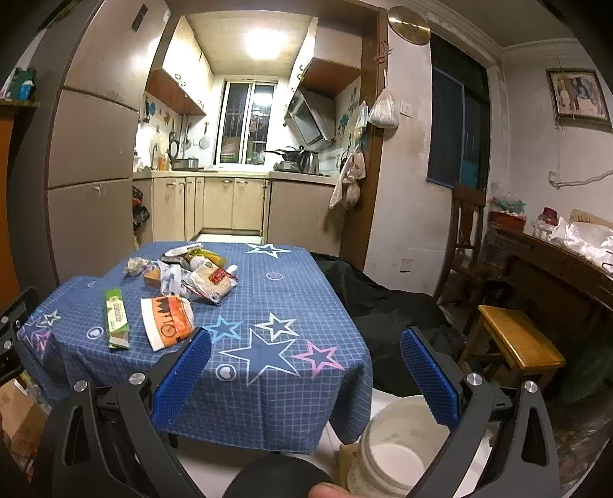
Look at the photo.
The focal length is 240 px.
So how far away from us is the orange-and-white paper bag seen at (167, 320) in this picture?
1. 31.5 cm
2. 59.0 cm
1
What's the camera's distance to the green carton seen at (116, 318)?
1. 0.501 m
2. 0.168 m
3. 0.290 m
3
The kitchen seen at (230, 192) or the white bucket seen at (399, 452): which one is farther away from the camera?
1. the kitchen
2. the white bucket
1
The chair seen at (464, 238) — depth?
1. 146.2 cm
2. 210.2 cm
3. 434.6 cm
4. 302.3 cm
1
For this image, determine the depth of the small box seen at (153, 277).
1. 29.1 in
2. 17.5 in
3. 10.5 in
2
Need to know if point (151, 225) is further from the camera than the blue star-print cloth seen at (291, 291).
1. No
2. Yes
2
